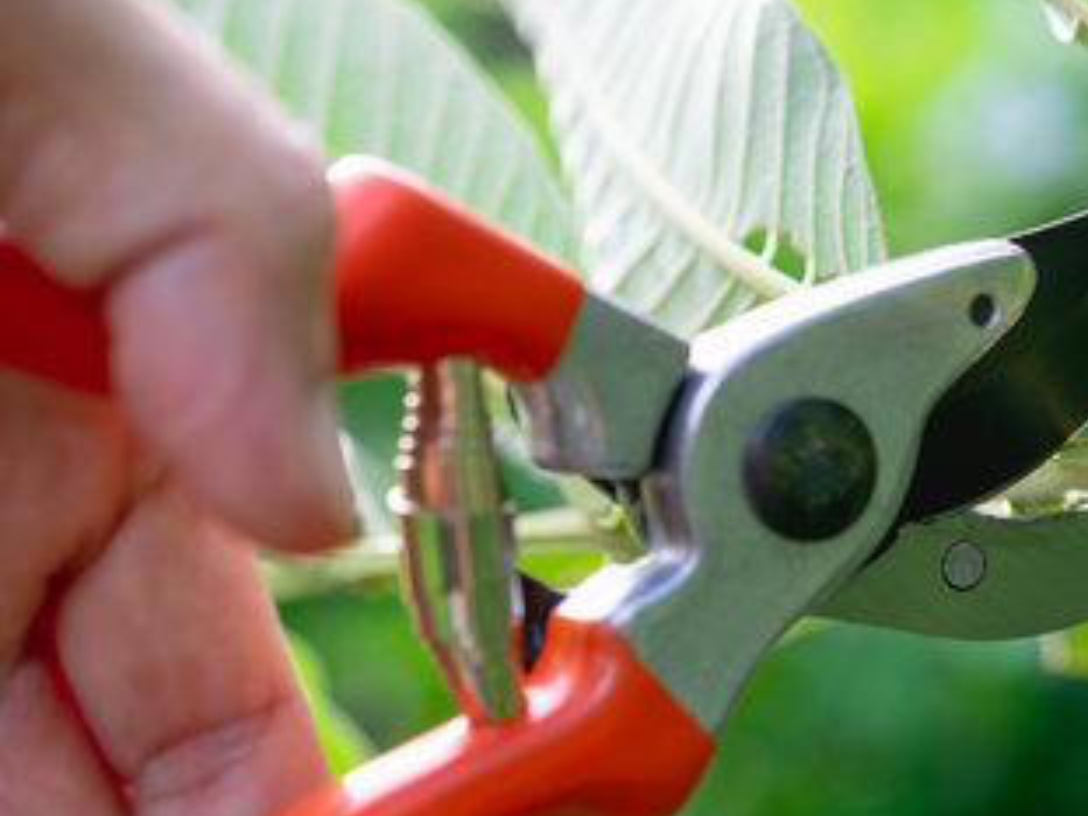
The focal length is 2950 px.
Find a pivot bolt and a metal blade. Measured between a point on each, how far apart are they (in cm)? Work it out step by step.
Pivot bolt: at (809, 467), depth ~ 33.7 cm
Metal blade: at (1037, 562), depth ~ 36.2 cm
Gap in the image plane ~ 2.9 cm
Depth gap = 36.2 - 33.7 = 2.5 cm
Total distance = sqrt(gap in the image plane**2 + depth gap**2) = sqrt(2.9**2 + 2.5**2) = 3.8 cm
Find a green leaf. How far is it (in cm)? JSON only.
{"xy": [355, 89], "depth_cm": 42.4}
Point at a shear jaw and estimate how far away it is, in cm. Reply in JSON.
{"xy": [792, 460], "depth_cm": 33.6}
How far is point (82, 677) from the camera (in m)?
0.37
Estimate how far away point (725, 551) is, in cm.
33.6
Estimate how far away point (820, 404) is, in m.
0.34
